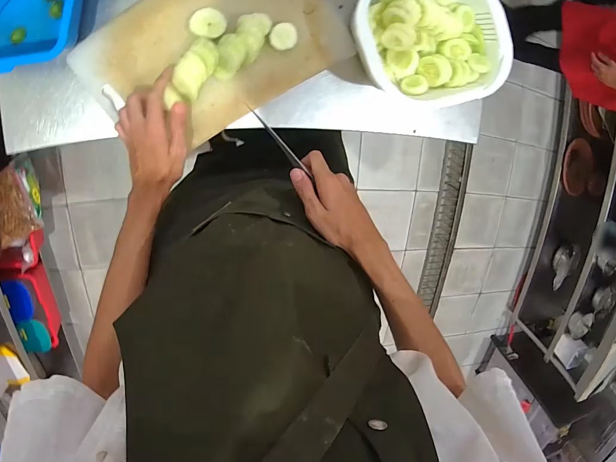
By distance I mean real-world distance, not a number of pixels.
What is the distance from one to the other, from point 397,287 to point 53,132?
20.85 inches

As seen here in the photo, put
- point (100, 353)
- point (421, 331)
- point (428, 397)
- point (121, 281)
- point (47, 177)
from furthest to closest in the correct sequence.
point (47, 177)
point (421, 331)
point (121, 281)
point (100, 353)
point (428, 397)

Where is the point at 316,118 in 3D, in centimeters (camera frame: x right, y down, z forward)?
(1.6, -16.8, 53.2)

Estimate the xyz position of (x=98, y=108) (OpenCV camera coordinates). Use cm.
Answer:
(-28.3, -18.1, 43.0)

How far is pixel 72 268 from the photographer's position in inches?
53.03

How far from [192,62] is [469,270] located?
1914 mm

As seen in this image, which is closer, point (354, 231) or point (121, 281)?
point (121, 281)

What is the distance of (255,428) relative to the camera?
189 mm

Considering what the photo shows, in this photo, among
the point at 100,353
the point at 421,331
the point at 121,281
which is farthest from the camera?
the point at 421,331

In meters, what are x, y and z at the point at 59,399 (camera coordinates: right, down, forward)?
(-0.221, 0.149, 0.245)

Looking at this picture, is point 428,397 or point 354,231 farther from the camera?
point 354,231

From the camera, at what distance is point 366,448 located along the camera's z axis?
0.208 m

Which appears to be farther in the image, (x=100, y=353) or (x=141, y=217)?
(x=141, y=217)

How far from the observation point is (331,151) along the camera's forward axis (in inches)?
31.10

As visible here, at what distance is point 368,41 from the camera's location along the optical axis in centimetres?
41.4

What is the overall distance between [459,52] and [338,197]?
31.8 centimetres

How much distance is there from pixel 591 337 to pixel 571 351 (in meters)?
0.331

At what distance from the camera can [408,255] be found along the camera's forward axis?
182.0cm

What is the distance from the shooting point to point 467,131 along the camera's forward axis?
0.599 metres

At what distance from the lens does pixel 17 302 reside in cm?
102.4

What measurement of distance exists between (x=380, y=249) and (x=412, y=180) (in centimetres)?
124.8

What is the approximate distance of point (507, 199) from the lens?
1.813 m

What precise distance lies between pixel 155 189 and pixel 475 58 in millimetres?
514
